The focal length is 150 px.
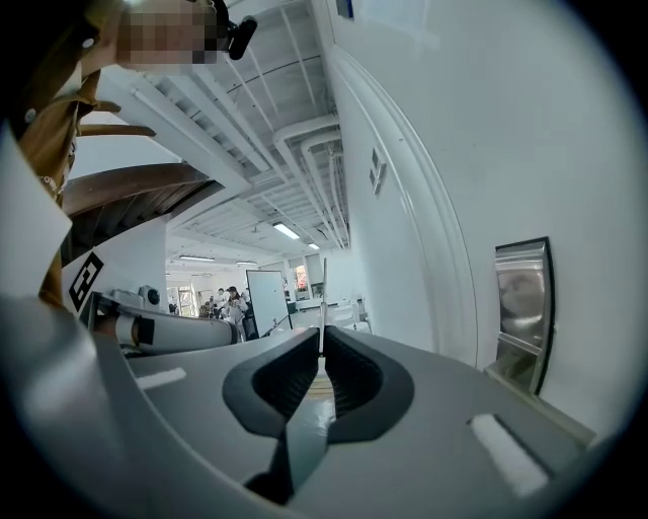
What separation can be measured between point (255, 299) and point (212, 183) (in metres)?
1.551

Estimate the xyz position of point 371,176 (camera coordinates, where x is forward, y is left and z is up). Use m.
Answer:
(0.597, -0.203, 0.335)

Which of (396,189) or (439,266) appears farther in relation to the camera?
(396,189)

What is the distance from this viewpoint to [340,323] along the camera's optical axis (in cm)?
308.6

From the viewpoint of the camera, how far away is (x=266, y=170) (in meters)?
1.462

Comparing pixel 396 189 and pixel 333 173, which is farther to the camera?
pixel 333 173

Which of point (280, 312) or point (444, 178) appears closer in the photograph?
point (444, 178)

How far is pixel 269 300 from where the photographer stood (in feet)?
7.186

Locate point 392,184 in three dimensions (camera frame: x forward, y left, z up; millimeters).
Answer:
(415, -207, 211)

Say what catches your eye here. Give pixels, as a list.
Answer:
- key (323, 305)
- door lock (525, 303)

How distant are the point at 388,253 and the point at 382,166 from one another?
376 millimetres

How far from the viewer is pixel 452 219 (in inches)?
7.68

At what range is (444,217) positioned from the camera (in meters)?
0.209

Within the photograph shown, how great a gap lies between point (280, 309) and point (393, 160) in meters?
2.634

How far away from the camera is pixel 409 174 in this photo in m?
0.267

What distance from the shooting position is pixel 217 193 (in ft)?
5.025

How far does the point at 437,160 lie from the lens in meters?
0.187

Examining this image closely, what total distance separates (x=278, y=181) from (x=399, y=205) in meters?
1.607
